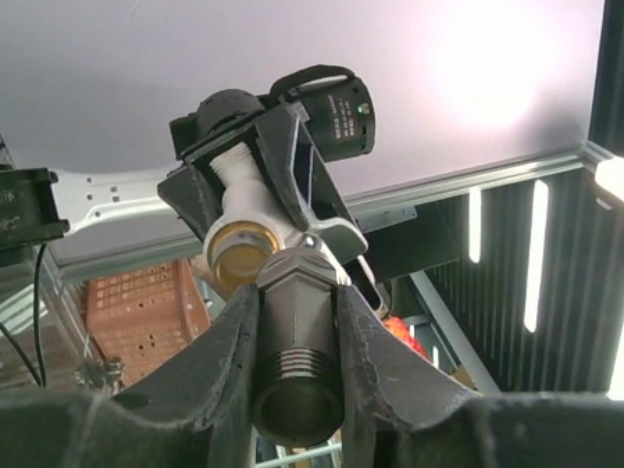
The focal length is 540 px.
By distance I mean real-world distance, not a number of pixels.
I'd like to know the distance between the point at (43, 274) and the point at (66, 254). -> The actual distance between the point at (43, 274) and the point at (66, 254) is close to 73 millimeters.
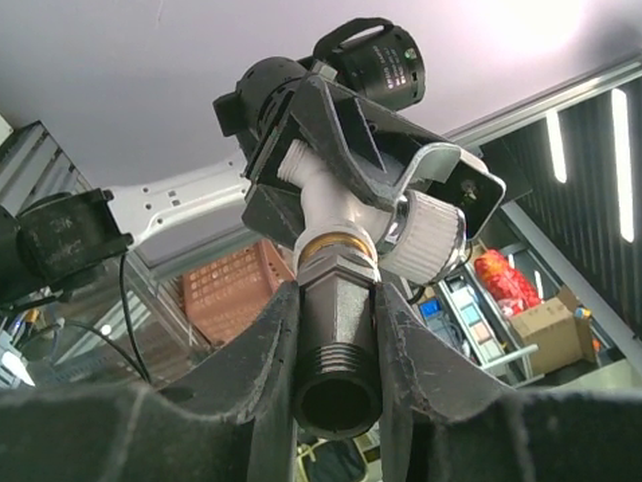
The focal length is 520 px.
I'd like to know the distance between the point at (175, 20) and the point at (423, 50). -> The actual distance between the point at (175, 20) and the point at (423, 50) is close to 358 millimeters.
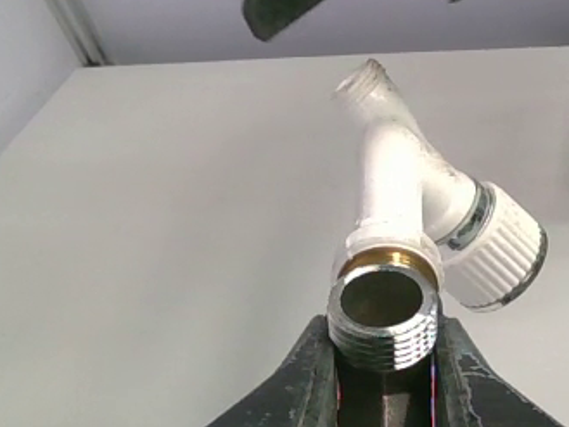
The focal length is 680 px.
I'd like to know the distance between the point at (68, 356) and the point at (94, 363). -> The actual distance between the point at (68, 356) and the point at (94, 363) is close to 29 millimeters.
